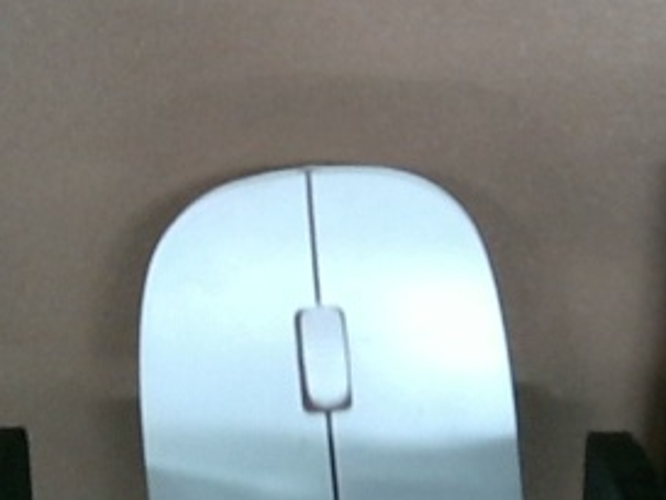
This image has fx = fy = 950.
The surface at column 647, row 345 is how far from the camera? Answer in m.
~0.162 m
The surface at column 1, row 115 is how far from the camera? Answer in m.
~0.152 m
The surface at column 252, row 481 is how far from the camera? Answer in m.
~0.150 m
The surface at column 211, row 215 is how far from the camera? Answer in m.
~0.149 m
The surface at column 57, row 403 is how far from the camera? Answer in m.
~0.164 m
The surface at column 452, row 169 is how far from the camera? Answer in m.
~0.155 m
